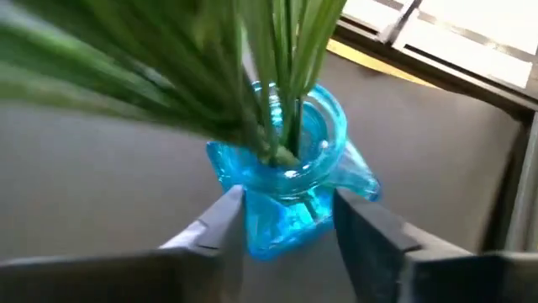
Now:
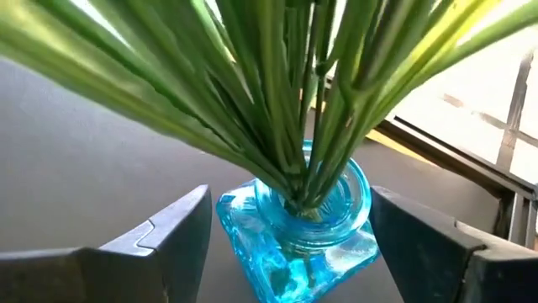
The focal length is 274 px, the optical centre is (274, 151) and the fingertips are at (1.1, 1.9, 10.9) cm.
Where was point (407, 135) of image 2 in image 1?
[420, 64]
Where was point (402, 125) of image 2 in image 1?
[414, 54]
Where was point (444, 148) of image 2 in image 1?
[462, 74]
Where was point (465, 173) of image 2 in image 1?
[484, 97]
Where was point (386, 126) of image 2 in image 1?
[392, 55]
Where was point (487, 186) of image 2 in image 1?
[508, 109]
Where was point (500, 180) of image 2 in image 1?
[526, 103]
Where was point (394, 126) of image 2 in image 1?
[405, 55]
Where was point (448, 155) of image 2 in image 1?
[466, 81]
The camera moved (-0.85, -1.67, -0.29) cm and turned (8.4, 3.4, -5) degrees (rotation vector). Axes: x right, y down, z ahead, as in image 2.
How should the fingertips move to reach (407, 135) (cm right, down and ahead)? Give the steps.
In image 1: (420, 64)
Lens distortion: small, but the parallax is too slight for a reliable depth
Depth ~ 28.5 cm
Right of the camera = (x - centre x) * depth / focal length = (407 - 274) * 28.5 / 274 = 13.8 cm
Down from the camera = (y - centre y) * depth / focal length = (135 - 151) * 28.5 / 274 = -1.7 cm
From the fingertips = (right, down, depth) - fingertips = (13.8, -1.7, 28.5) - (1.1, 1.9, 10.9) = (12.7, -3.6, 17.6) cm
Would the fingertips close on that exact spot? no
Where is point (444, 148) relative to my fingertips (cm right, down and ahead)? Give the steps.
In image 1: (462, 74)
Lens distortion: small, but the parallax is too slight for a reliable depth
Depth ~ 27.9 cm
Right of the camera ~ 17.5 cm
Down from the camera ~ -0.3 cm
From the fingertips = (right, down, depth) - fingertips = (17.5, -0.3, 27.9) - (1.1, 1.9, 10.9) = (16.4, -2.2, 17.0) cm
Would the fingertips close on that exact spot? no
